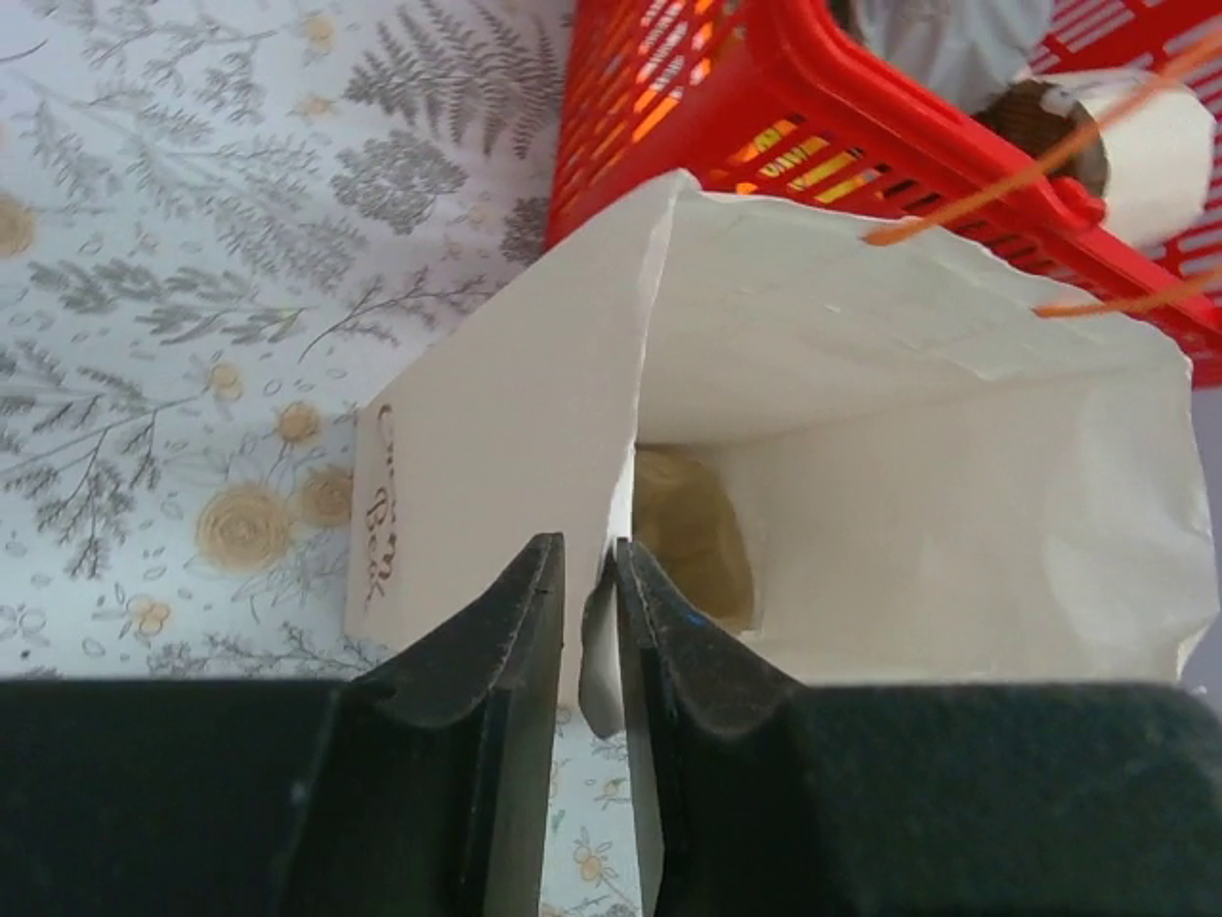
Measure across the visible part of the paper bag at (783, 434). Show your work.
Actual size ≈ 32.5 cm
Edges: (355, 459), (1190, 411)
Size in pixels = √((1190 - 355)² + (459 - 411)²) = 836 px
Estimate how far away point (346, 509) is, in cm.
36.3
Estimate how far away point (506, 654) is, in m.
0.09
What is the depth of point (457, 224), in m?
0.41
